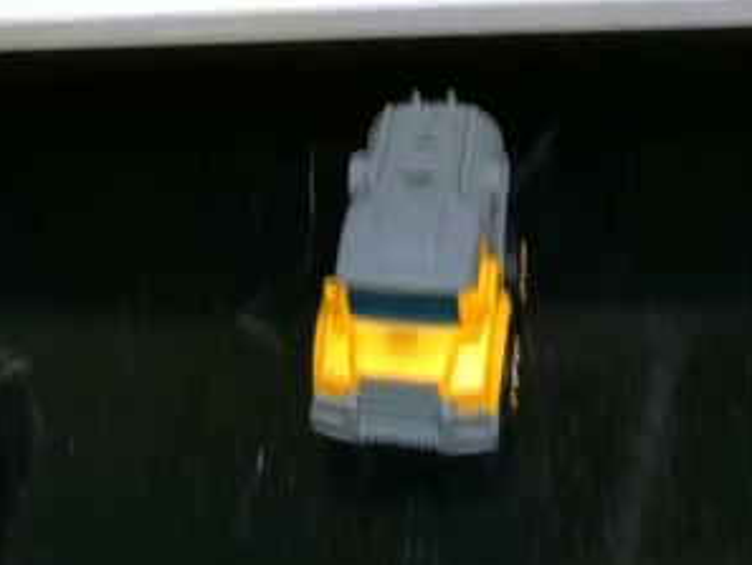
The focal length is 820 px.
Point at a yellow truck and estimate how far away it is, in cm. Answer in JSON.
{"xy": [416, 338], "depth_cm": 23.8}
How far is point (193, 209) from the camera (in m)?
0.37
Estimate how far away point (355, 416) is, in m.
0.24
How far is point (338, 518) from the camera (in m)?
0.25
